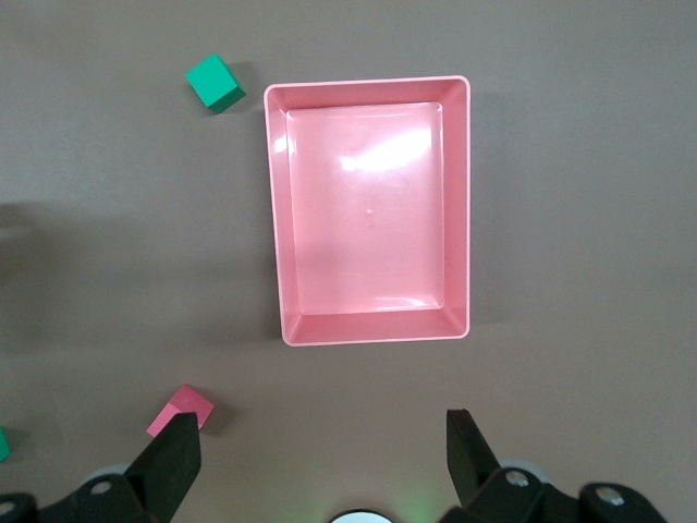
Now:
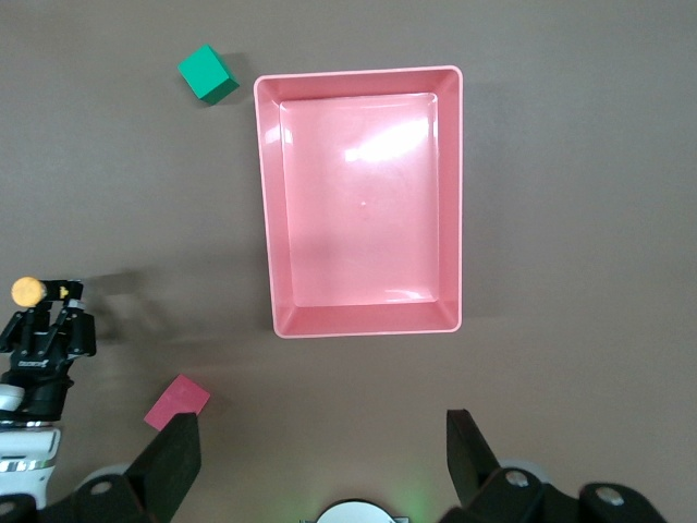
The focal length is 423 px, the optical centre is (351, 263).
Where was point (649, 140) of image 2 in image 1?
[648, 149]
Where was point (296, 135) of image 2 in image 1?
[302, 144]
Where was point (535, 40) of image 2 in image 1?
[537, 52]
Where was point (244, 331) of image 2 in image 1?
[249, 340]
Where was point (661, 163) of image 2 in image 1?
[659, 172]
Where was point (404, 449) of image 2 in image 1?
[410, 457]
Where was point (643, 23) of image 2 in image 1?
[640, 37]
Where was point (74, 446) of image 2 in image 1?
[72, 459]
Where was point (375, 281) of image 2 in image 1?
[380, 289]
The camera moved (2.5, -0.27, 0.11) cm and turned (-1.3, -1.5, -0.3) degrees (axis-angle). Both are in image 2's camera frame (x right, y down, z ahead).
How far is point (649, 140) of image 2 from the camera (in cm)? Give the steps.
Same point in image 1: (648, 149)
Lens distortion: small
Corrected for the turn = (648, 149) rotated by (1.3, 1.5, 0.3) degrees = (667, 138)
Parallax in x = 667 - 649 = 18 px
Pixels from centre = 667 - 351 = 316 px
Depth = (focal length * move right - pixels from centre * move ahead) / parallax = (423 * 2.5 - 316 * 0.11) / 18 = (1057.5 - 34.76) / 18 = 1022.74 / 18 = 56.8 cm
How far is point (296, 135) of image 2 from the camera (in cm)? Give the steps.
Same point in image 1: (302, 144)
Lens distortion: small
Corrected for the turn = (302, 144) rotated by (1.3, 1.5, 0.3) degrees = (314, 134)
Parallax in x = 314 - 296 = 18 px
Pixels from centre = 314 - 351 = -37 px
Depth = (focal length * move right - pixels from centre * move ahead) / parallax = (423 * 2.5 - (-37) * 0.11) / 18 = (1057.5 - (-4.07)) / 18 = 1061.57 / 18 = 59.0 cm
